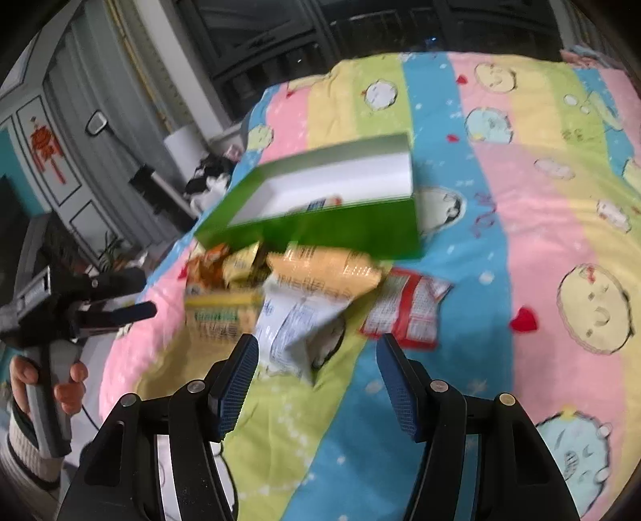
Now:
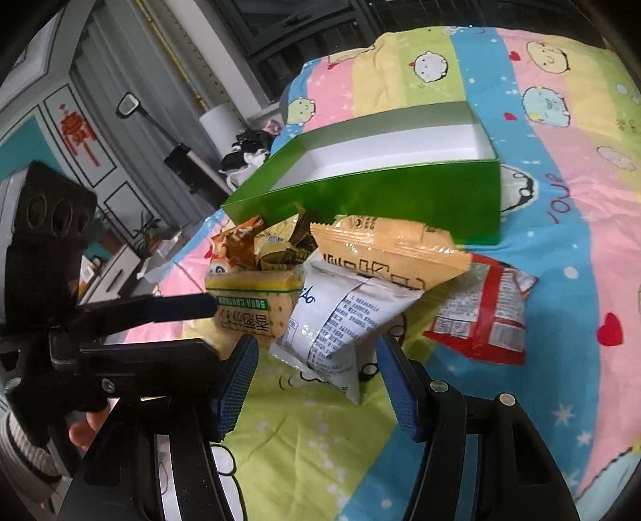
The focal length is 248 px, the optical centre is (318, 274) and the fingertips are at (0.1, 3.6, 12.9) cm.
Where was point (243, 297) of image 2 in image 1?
[217, 312]
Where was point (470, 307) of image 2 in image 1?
[392, 309]
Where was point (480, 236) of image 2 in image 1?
[407, 252]
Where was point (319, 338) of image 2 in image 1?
[276, 339]
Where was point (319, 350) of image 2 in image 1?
[277, 348]
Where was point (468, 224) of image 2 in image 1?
[396, 244]
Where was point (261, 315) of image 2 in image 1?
[233, 326]
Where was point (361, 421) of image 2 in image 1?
[315, 400]
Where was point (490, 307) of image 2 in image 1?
[408, 309]
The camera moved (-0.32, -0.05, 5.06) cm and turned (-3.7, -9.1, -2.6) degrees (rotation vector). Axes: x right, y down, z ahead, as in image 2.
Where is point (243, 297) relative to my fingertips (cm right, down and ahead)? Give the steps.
Match in image 1: (217, 312)
Lens distortion: too large to triangulate
Depth ~ 18.9 cm
Right of the camera ~ -5.9 cm
Down from the camera ~ 1.8 cm
Offset = (right, down, depth) - fingertips = (-5.9, 1.8, 18.9) - (0.1, 3.6, 12.9) = (-6.0, -1.8, 6.0) cm
If I closed now, would that point be between the fingertips? no
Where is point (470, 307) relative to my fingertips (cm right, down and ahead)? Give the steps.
Match in image 1: (392, 309)
Lens distortion: too large to triangulate
Depth ~ 12.1 cm
Right of the camera ~ 8.7 cm
Down from the camera ~ 1.9 cm
Offset = (right, down, depth) - fingertips = (8.7, 1.9, 12.1) - (0.1, 3.6, 12.9) = (8.6, -1.7, -0.8) cm
If I closed now, would that point be between the fingertips? no
